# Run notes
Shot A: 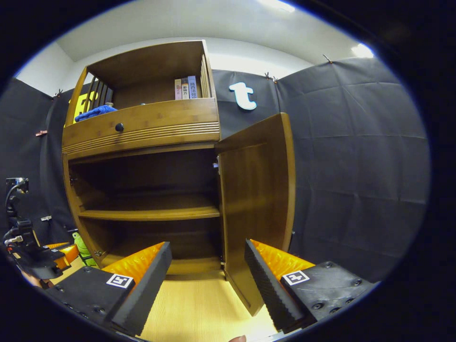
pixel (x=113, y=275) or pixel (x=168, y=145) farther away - pixel (x=168, y=145)
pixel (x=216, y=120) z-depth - 415 mm
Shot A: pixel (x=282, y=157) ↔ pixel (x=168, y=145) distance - 332 mm
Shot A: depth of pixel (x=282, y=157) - 154 mm
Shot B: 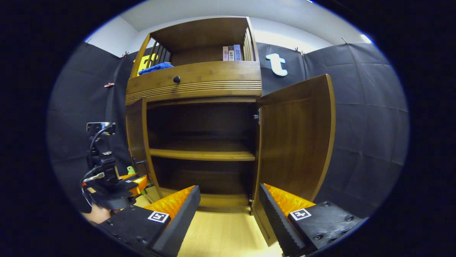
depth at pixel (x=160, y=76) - 380 mm
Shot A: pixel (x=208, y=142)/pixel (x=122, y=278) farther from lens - pixel (x=208, y=142)
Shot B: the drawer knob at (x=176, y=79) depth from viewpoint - 362 mm
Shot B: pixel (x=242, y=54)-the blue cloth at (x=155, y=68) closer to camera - the blue cloth at (x=155, y=68)
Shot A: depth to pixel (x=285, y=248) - 153 mm
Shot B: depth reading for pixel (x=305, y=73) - 950 mm
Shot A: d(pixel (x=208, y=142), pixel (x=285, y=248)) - 354 mm
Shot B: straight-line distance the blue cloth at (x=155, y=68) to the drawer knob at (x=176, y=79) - 187 mm
